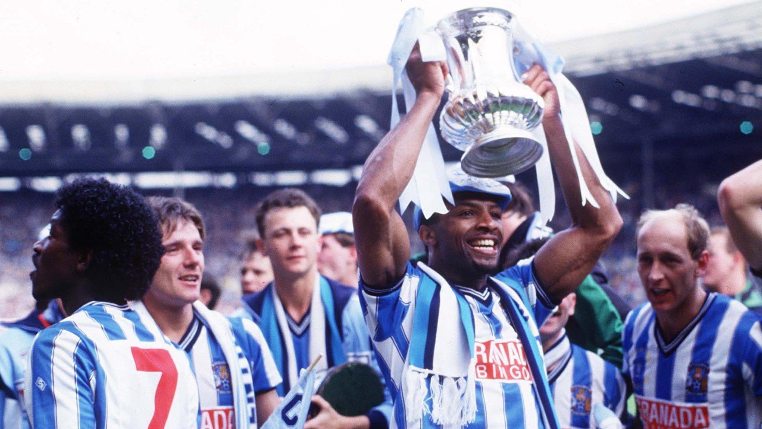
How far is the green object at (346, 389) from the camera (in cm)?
283.4
